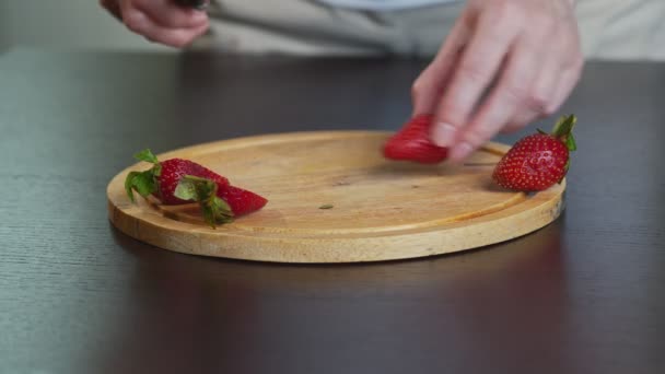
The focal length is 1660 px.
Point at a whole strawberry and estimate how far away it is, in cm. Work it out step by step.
Location: (538, 159)
Edge pixels: (500, 185), (576, 120)
Size in the image = √((576 - 500)² + (185 - 120)²) = 100 px
Physical size ≈ 5.5 cm
Distance from the camera = focal length · physical size / size in the image = 1660 · 5.5 / 100 = 91.3 cm
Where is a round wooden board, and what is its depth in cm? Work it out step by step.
Location: (353, 197)
Edge pixels: (111, 203), (560, 203)
Size in the image = 560 - 111 = 449 px
Physical size ≈ 23.9 cm
Distance from the camera = focal length · physical size / size in the image = 1660 · 23.9 / 449 = 88.4 cm
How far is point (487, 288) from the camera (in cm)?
77.9
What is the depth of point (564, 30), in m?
0.92
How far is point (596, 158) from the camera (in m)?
1.02
